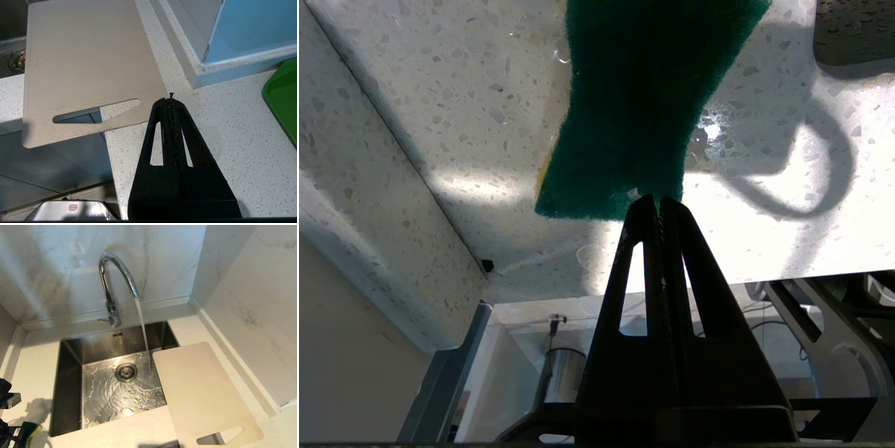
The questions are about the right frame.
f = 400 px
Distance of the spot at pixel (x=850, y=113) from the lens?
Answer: Roughly 13.7 cm.
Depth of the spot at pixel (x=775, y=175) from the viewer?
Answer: Roughly 15.7 cm.
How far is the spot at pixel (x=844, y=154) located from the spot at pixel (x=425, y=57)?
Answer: Roughly 15.7 cm.
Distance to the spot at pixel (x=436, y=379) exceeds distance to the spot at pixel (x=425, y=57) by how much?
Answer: Roughly 12.7 cm.
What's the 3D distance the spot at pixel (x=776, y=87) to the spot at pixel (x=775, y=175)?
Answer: Roughly 3.7 cm.
